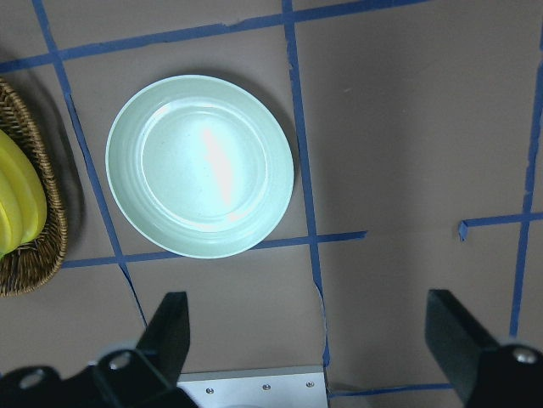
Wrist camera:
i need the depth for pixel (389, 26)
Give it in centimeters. 37.3 cm
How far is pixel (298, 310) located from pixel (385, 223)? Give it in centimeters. 15.8 cm
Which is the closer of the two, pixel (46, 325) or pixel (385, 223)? Pixel (385, 223)
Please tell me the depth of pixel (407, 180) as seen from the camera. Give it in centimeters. 43.0 cm
